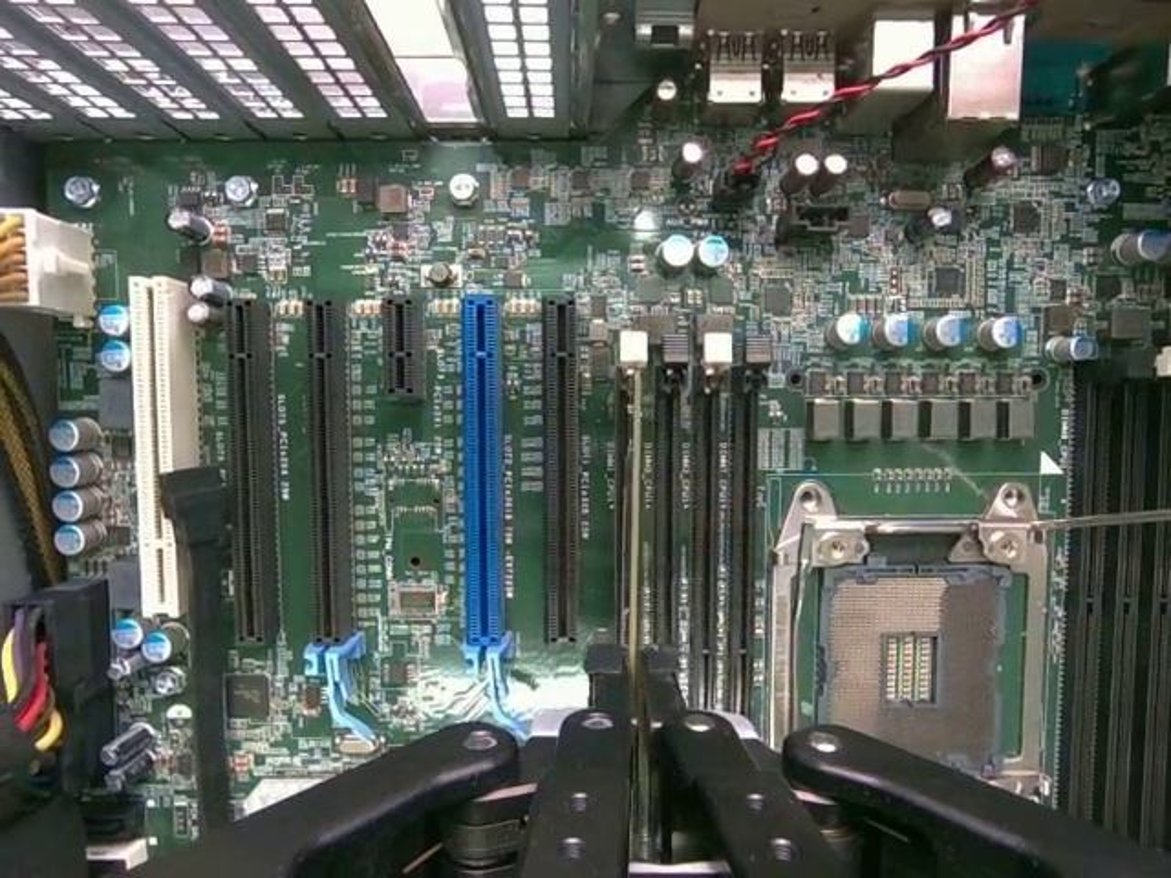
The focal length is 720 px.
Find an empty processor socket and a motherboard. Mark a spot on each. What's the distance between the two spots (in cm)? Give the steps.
Empty processor socket: at (910, 659), depth ≈ 19.7 cm
Motherboard: at (440, 238), depth ≈ 19.1 cm
Gap across the image ≈ 17.1 cm
Depth gap = 19.7 − 19.1 = 0.6 cm
Straight-line distance = √(gap across the image² + depth gap²) = √(17.1² + 0.6²) = 17.1 cm
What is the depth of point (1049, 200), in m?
0.192
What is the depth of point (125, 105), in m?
0.167
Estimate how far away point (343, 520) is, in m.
0.193
